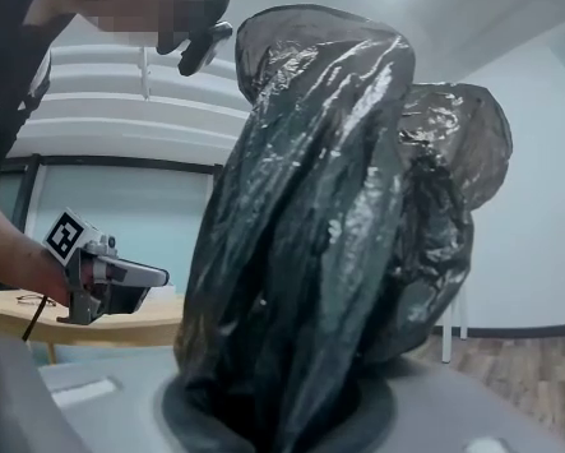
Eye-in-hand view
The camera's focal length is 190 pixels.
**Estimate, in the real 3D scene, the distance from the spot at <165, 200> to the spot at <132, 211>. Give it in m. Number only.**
0.296

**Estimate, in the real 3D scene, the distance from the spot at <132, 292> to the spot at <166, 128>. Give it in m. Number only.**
1.558

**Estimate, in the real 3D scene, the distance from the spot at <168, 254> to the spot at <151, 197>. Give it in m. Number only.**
0.526

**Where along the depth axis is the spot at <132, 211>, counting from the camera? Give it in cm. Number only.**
138.3

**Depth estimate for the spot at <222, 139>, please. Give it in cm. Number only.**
154.0

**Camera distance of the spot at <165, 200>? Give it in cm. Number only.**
153.5

